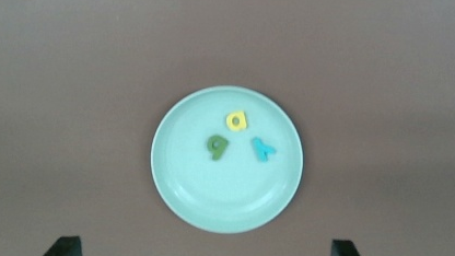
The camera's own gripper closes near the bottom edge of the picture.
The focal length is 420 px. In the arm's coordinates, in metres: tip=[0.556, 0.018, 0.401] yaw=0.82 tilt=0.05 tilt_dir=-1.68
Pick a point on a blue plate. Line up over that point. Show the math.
Blue plate: at (226, 155)
Going straight down, the gripper lands at: (237, 97)
Offset right in the picture ≈ -0.016 m
Offset up in the picture ≈ -0.081 m
Picture right, in the arm's axes = (cos(yaw), sin(yaw)) = (cos(0.82), sin(0.82)) = (0.682, 0.731)
Picture up, in the arm's axes = (-sin(yaw), cos(yaw)) = (-0.731, 0.682)
Move = offset right × picture right + offset up × picture up = -0.016 × (0.682, 0.731) + (-0.081) × (-0.731, 0.682) = (0.048, -0.067) m
Goal = tip + move = (0.556, 0.018) + (0.048, -0.067) = (0.604, -0.049) m
Length of the move = √(0.048² + (-0.067)²) = 0.082 m
Lined up already (within 0.02 m)? 0.082 ≥ 0.02, so no
